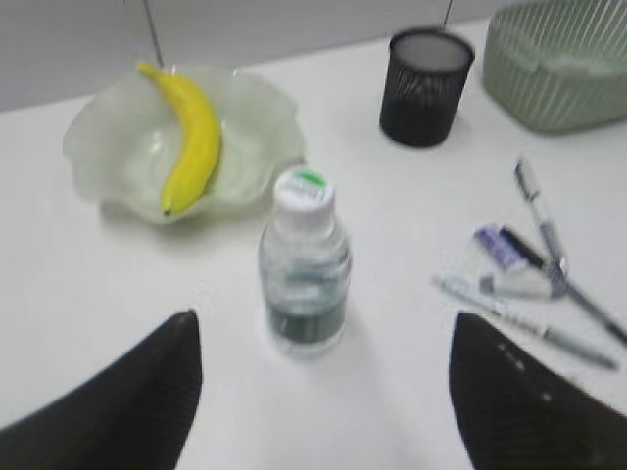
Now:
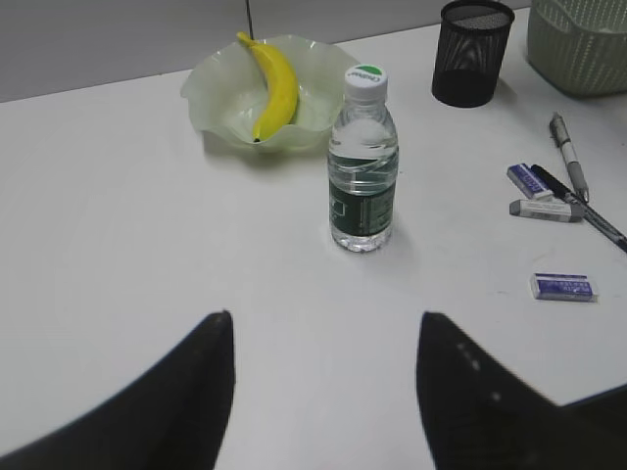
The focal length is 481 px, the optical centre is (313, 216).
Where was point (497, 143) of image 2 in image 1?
[458, 197]
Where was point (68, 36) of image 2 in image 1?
out of view
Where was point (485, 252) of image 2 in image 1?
hidden
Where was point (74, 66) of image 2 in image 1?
out of view
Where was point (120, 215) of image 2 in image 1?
out of view
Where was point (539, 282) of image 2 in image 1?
hidden
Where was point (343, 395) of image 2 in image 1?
out of view
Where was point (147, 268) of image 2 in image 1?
out of view
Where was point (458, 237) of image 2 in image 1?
[423, 336]
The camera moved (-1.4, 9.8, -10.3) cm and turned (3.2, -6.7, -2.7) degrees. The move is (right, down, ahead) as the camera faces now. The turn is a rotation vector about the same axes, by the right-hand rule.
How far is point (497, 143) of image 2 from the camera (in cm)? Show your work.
Match in image 1: (458, 197)
Lens distortion: small
Corrected for the turn = (458, 197) rotated by (-3.2, 6.7, 2.7) degrees = (522, 232)
Shift in y = 232 - 143 = 89 px
Pixels from centre = 232 - 216 = 16 px
Depth = (focal length * move down - pixels from centre * move ahead) / shift = (481 * 9.8 - 16 * (-10.3)) / 89 = (4713.8 - (-164.8)) / 89 = 4878.6 / 89 = 54.8 cm
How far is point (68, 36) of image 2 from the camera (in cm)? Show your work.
Match in image 1: out of view, so can't triangulate
Depth by eye ≈ 61.9 cm
